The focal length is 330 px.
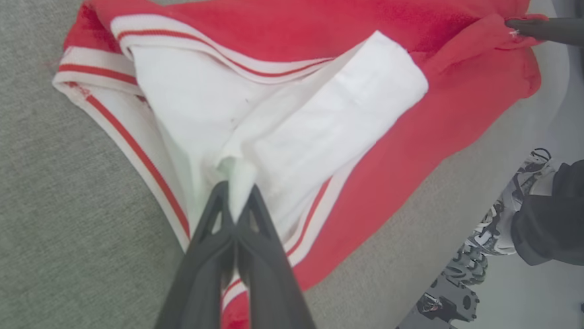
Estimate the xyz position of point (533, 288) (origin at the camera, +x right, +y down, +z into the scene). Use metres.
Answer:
(0.869, 0.447, 1.241)

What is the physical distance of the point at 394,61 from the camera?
0.507 feet

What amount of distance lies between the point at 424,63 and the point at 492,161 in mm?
134

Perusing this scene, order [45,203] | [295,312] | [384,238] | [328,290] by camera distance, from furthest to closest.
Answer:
1. [384,238]
2. [328,290]
3. [45,203]
4. [295,312]

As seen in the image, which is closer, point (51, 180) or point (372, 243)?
point (51, 180)

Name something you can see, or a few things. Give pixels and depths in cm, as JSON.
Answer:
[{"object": "garment", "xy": [420, 26], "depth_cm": 26.1}]

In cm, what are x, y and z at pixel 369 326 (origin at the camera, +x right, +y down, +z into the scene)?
(5.5, 11.4, 23.4)

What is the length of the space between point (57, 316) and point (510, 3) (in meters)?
0.45

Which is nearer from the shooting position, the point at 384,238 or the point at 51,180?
the point at 51,180

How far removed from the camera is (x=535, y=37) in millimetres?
346

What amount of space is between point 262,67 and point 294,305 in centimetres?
14.4

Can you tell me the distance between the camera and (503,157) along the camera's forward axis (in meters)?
0.34

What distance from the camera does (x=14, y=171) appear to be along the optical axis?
0.12m

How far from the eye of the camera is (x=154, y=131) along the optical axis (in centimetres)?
15.0

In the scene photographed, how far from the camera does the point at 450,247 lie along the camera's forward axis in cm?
29.2

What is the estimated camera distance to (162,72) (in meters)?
0.14

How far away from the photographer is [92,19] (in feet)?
0.44

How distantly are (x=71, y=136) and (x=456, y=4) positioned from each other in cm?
29.8
